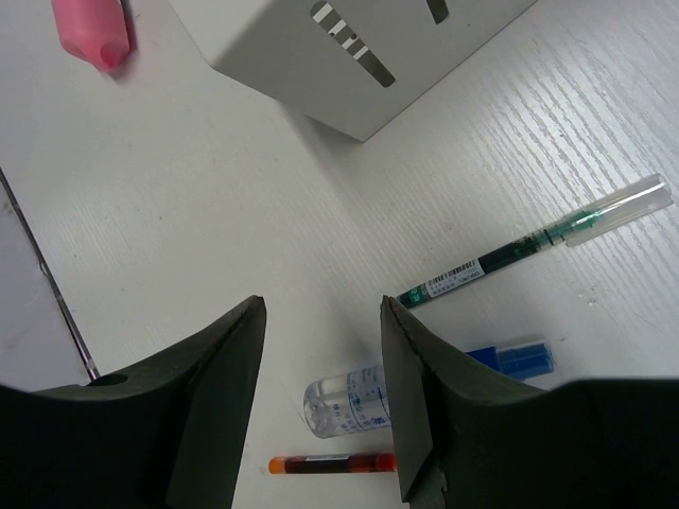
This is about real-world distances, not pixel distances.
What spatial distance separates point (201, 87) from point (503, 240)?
21.6 centimetres

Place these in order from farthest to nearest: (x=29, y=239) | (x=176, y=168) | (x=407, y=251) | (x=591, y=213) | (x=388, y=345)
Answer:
(x=29, y=239)
(x=176, y=168)
(x=407, y=251)
(x=591, y=213)
(x=388, y=345)

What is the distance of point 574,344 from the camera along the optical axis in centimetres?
19.8

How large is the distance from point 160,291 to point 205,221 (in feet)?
0.22

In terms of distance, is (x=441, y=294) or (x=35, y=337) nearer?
(x=441, y=294)

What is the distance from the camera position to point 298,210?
0.832ft

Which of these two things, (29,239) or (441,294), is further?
(29,239)

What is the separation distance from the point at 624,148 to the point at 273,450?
262 mm

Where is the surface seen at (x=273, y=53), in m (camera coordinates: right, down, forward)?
(-0.020, -0.063, 0.126)

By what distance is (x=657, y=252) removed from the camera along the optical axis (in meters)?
0.18

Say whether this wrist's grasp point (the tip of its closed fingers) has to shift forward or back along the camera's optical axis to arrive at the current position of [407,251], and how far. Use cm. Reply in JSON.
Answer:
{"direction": "forward", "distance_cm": 7.9}

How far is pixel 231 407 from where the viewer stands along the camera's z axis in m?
0.10

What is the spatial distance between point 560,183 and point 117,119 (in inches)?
11.98

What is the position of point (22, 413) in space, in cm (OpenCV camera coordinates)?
(-3.1, 1.5, 4.1)

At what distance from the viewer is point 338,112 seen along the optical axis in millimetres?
184

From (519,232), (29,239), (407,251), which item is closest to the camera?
(519,232)

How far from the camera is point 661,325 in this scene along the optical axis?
18.4cm

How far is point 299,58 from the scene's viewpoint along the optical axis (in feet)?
0.44

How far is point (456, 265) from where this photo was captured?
0.22m

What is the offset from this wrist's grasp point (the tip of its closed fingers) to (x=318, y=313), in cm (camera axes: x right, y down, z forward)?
(-0.7, 1.5, 10.4)

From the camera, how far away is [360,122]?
8.10 inches

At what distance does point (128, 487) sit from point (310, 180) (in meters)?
0.21

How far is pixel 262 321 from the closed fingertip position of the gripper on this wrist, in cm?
2.2

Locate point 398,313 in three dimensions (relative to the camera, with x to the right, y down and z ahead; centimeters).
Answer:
(1.8, 1.6, 12.6)

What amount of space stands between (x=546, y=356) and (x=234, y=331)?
14.7 cm

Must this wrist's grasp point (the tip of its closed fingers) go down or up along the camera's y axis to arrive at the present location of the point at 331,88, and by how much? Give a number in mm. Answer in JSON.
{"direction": "up", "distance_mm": 84}
